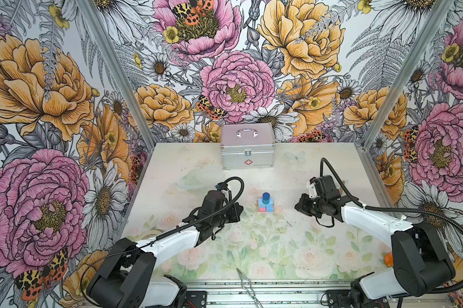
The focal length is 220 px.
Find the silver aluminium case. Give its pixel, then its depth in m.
(242, 147), 1.032 m
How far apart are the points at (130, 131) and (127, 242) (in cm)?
72.6
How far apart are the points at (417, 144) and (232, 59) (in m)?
0.824
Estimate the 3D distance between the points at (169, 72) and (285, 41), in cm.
49.7
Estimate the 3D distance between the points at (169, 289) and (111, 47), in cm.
87.4
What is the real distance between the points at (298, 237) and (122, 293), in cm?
65.2
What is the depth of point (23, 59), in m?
0.553
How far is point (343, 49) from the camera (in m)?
0.895
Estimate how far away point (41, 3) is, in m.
0.600
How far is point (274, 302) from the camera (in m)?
0.767
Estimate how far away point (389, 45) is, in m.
0.890
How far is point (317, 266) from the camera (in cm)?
84.2
